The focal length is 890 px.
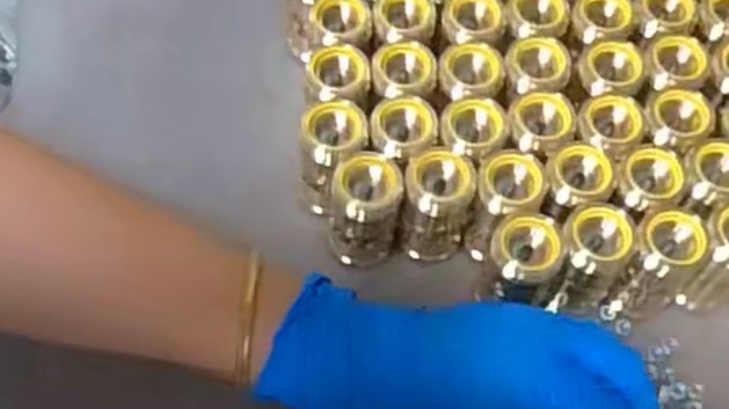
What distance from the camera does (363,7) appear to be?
1.444 ft

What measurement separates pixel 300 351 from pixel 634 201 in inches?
6.47

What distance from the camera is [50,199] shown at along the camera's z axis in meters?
0.35

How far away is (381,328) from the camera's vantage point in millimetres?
360

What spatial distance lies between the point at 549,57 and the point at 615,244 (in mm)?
100

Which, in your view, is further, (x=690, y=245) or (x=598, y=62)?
(x=598, y=62)

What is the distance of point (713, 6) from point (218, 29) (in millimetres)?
266

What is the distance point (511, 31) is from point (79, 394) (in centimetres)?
26.4

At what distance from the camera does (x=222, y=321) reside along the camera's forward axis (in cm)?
35.2

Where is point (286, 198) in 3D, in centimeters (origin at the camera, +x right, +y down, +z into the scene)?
(-3.9, -0.3, 45.0)

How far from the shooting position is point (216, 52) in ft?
1.63

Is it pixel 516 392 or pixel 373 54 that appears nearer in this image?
pixel 516 392

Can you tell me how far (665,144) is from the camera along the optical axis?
1.340 feet

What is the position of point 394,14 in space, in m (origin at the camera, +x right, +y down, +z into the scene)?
(0.015, -0.096, 0.450)

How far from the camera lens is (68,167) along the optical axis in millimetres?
364

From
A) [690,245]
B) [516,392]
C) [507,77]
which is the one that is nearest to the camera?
[516,392]

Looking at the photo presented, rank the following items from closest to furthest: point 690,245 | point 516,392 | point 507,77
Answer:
1. point 516,392
2. point 690,245
3. point 507,77

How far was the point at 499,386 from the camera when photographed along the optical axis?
0.34 metres

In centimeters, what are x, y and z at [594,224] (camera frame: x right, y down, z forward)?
(10.1, 0.9, 39.2)

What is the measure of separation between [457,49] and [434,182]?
0.07 metres

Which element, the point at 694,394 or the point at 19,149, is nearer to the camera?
the point at 19,149

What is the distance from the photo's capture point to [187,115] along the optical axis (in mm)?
483

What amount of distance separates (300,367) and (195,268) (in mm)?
57
